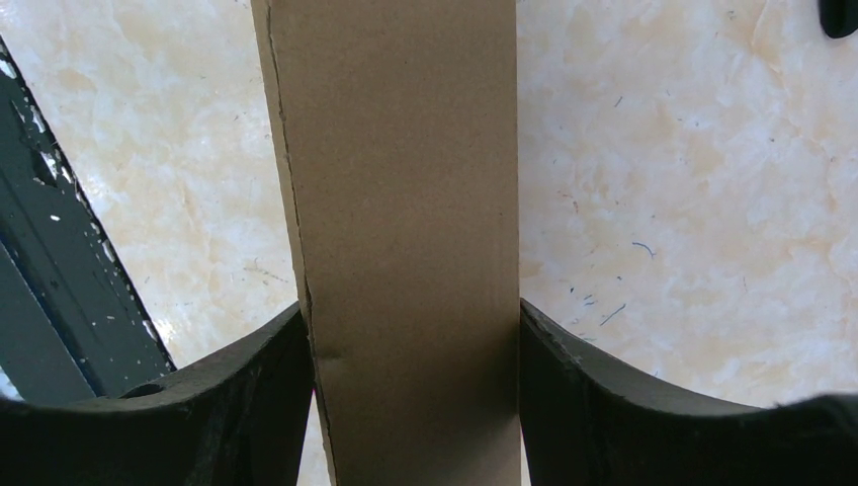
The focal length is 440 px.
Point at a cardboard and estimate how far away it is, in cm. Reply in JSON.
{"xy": [389, 71], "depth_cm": 10.0}
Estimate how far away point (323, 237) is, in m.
0.104
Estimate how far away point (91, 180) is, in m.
0.292
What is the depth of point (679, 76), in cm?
28.0
